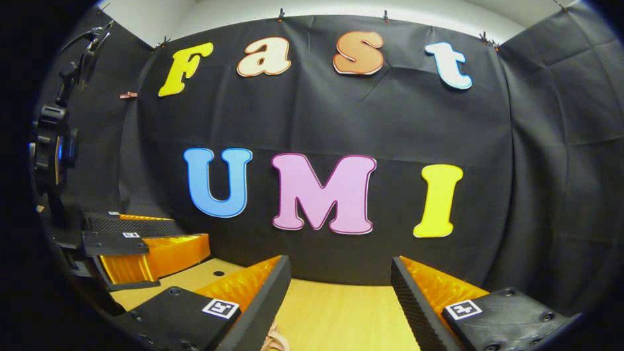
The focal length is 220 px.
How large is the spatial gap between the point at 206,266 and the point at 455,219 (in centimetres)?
111.9

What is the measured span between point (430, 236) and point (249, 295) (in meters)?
0.759

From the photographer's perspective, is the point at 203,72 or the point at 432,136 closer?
the point at 432,136

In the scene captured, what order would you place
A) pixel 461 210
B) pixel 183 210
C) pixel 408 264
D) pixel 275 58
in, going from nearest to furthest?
pixel 408 264 → pixel 461 210 → pixel 275 58 → pixel 183 210

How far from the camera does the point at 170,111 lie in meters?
0.765

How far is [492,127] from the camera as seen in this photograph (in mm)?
580

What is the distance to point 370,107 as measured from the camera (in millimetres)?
677

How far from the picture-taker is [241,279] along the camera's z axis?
0.107 m

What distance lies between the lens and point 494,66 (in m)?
0.568

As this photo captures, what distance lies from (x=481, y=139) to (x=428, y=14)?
0.806 metres

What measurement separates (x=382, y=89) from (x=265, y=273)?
0.742 m

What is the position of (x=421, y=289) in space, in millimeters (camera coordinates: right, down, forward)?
(54, 69, 84)

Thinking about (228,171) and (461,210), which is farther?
(228,171)

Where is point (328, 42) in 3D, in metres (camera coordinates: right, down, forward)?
(0.048, -0.615, 0.704)

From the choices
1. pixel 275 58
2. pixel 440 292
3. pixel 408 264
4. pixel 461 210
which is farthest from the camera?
pixel 275 58

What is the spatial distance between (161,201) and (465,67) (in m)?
1.577

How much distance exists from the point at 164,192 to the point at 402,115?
43.89 inches

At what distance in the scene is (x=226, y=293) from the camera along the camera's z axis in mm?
88

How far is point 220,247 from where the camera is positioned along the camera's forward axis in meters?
0.861

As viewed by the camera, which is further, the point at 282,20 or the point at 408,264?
the point at 282,20

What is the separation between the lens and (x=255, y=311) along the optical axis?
0.074 meters

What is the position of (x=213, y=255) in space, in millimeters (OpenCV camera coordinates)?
(-488, 438, 885)

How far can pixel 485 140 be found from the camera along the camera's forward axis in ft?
1.934
